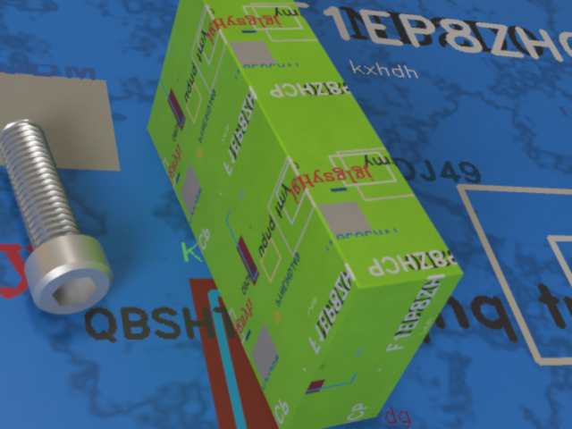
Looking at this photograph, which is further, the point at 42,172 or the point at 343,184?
the point at 42,172

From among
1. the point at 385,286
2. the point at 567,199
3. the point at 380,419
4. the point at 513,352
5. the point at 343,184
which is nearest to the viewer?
the point at 385,286

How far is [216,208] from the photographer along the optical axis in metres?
0.430

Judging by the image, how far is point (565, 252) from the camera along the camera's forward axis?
519 mm

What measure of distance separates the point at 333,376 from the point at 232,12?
15.3 centimetres

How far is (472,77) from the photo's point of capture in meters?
0.605

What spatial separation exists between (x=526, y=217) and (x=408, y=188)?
0.564 ft

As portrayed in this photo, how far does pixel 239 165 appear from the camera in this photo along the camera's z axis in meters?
0.407

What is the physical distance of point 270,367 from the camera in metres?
0.399

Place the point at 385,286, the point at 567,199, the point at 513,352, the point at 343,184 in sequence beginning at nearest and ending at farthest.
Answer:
the point at 385,286
the point at 343,184
the point at 513,352
the point at 567,199

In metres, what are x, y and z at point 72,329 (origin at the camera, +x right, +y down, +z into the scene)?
(-0.082, 0.044, 0.403)

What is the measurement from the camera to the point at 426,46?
2.015ft

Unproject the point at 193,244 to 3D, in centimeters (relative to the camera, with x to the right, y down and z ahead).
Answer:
(-4.0, 1.3, 45.2)

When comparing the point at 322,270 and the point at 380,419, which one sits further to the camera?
the point at 380,419

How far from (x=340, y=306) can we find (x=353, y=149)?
0.065 m

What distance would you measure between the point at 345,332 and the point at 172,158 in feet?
0.490

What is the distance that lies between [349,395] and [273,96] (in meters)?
0.115

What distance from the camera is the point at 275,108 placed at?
387mm

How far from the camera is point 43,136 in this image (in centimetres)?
44.2

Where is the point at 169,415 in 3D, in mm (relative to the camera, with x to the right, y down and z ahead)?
(-43, 74, 389)

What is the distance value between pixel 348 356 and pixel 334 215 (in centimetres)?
5.1

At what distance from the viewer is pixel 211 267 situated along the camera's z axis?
0.441 m
